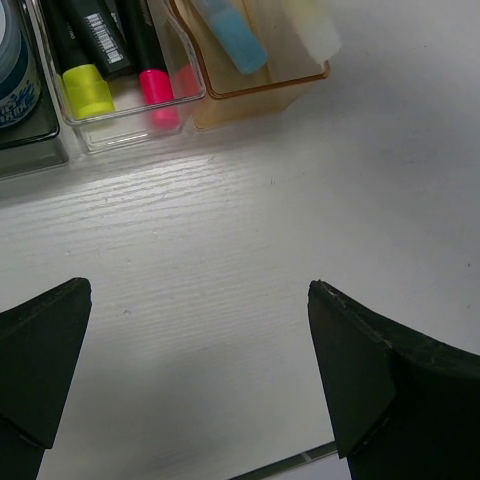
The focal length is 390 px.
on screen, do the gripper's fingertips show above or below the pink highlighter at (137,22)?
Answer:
Below.
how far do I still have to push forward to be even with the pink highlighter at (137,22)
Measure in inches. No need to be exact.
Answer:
~8 in.
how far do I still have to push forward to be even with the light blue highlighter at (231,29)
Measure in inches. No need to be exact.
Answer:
~8 in.
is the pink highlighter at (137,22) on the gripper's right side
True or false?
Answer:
False.
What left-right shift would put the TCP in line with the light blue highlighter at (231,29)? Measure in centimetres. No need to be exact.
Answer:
2 cm right.
